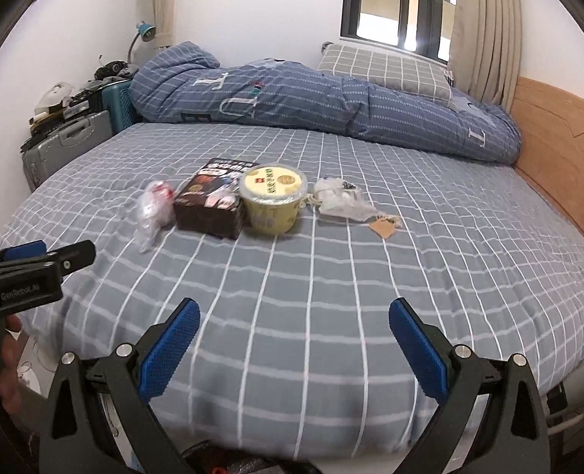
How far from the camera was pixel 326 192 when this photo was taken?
0.343 m

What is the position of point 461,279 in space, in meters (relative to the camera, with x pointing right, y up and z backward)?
(0.235, -0.059, -0.263)

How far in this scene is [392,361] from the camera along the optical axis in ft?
0.563

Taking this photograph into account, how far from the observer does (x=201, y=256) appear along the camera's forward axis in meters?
0.276

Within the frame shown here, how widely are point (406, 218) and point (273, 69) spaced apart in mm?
741

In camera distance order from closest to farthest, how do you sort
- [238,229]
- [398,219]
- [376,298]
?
1. [376,298]
2. [238,229]
3. [398,219]

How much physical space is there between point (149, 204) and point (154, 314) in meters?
0.147

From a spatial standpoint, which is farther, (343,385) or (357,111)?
(357,111)

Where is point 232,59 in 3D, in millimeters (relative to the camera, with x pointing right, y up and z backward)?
(-329, 968, -991)

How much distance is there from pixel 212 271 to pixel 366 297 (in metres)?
0.172

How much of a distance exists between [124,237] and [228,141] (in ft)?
1.560

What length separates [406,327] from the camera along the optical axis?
88 mm

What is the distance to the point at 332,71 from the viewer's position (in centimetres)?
80.8

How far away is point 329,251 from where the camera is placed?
29.3cm

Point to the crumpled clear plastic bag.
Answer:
[153,211]

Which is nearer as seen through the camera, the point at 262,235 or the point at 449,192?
the point at 262,235

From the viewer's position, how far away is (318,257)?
28.3cm

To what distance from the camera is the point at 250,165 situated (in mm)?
379
